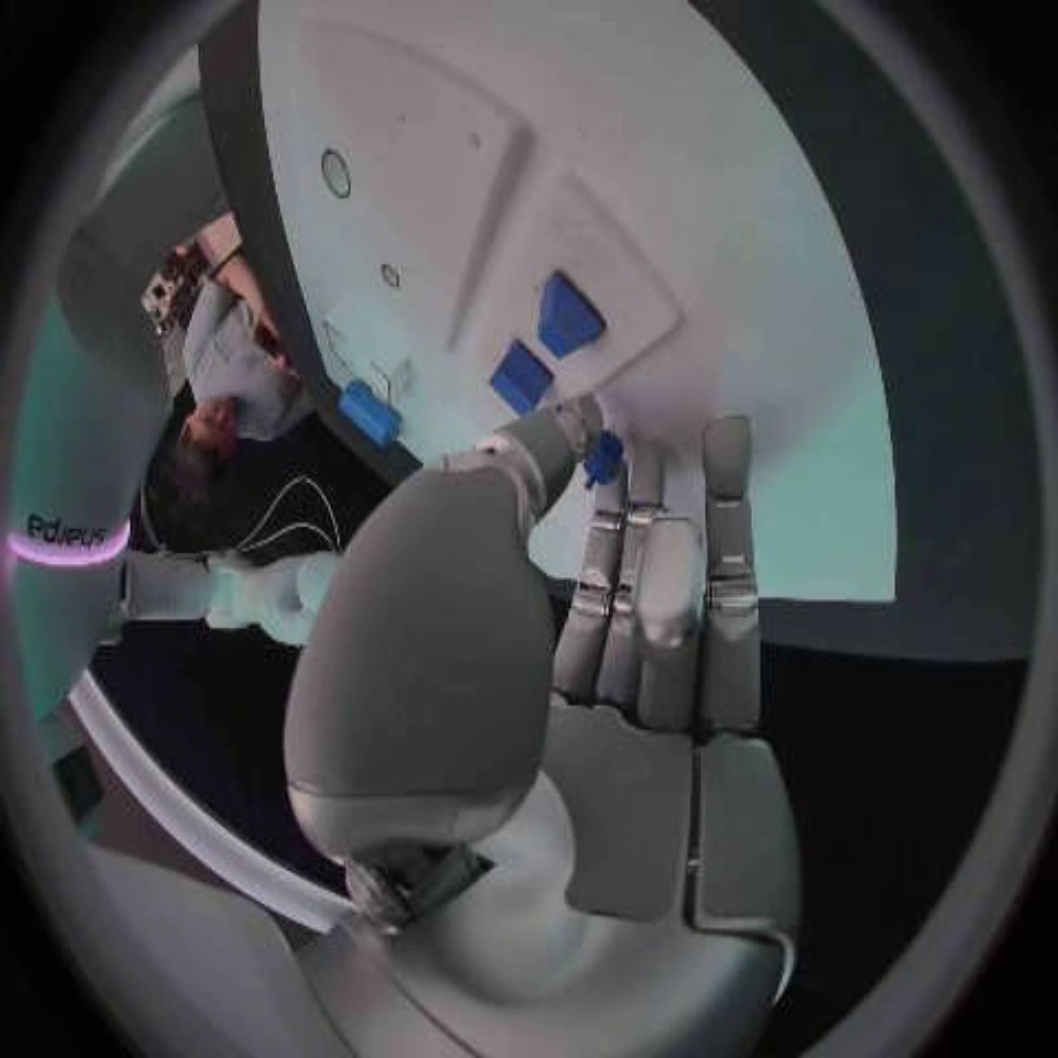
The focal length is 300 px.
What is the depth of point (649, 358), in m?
0.100
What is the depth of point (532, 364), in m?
0.119
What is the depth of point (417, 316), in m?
0.137
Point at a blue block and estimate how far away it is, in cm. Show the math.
Pixel: (571, 320)
Endpoints: (542, 298), (588, 343)
Apparent size = √((588 - 542)² + (343 - 298)²) = 64 px
Actual size ≈ 1.9 cm
Depth = focal length · actual size / apparent size = 300 · 1.9 / 64 = 8.9 cm
